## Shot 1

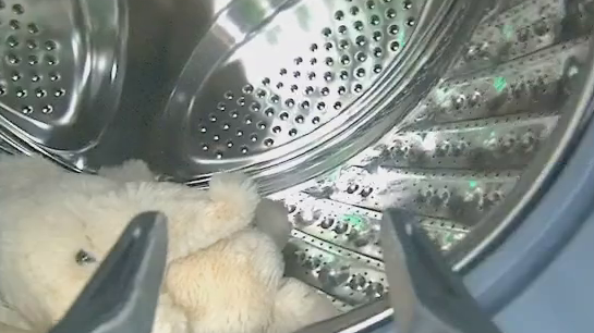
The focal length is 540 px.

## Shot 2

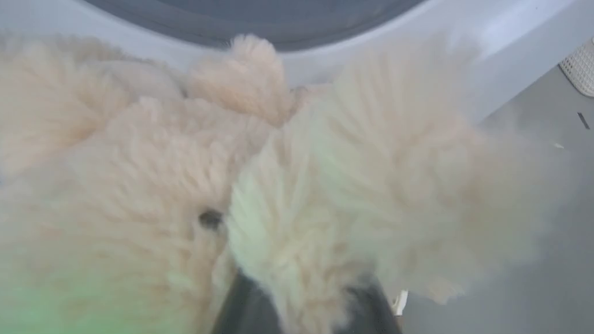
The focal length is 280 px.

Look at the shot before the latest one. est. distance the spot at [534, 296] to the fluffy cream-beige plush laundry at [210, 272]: 17.6 cm.
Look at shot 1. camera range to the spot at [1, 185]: 30.4 cm.
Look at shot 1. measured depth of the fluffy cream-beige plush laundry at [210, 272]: 31.0 cm.
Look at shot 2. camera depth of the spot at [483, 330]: 48.9 cm.
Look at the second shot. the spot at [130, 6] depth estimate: 19.4 cm.
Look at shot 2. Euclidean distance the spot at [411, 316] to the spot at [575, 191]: 61.7 cm.
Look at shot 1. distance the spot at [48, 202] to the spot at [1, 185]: 3.7 cm.
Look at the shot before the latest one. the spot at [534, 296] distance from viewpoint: 22.1 cm.
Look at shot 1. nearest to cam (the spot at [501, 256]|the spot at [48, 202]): The spot at [501, 256].
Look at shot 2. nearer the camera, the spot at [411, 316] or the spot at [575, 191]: The spot at [411, 316].
